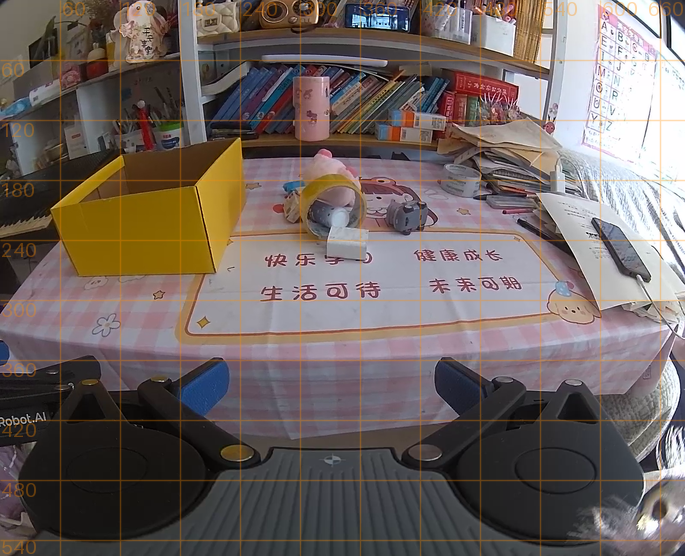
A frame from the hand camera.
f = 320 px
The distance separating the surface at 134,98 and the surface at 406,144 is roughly 0.923 m.
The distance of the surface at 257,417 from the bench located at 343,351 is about 0.147 m.
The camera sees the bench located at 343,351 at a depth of 0.293 m.
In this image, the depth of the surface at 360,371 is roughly 0.296 m.
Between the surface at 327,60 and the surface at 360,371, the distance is 0.720 m.
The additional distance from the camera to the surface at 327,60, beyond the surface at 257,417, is 0.294 m.
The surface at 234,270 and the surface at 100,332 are 0.185 m apart.
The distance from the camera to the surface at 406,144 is 0.745 m.
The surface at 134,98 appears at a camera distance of 0.814 m.
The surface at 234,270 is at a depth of 0.384 m.
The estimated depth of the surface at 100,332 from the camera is 0.293 m.
